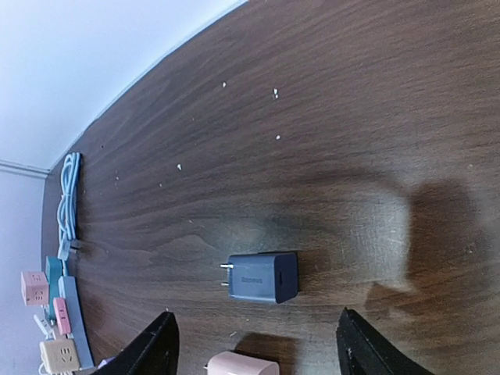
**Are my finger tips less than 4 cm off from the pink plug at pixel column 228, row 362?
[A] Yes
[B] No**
B

